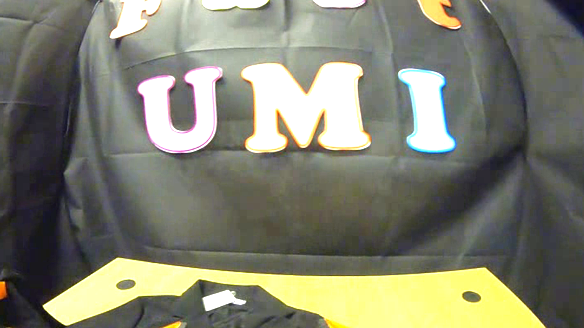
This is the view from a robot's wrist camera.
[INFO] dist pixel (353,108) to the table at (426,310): 610 millimeters
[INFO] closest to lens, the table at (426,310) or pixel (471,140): the table at (426,310)
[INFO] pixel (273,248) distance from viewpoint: 808 millimeters
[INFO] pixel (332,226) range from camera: 796 millimeters
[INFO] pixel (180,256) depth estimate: 823 millimeters
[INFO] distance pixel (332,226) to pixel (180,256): 529 millimeters
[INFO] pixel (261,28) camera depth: 785 millimeters
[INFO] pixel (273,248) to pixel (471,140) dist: 766 millimeters
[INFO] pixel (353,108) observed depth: 768 millimeters
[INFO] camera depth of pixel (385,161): 769 millimeters
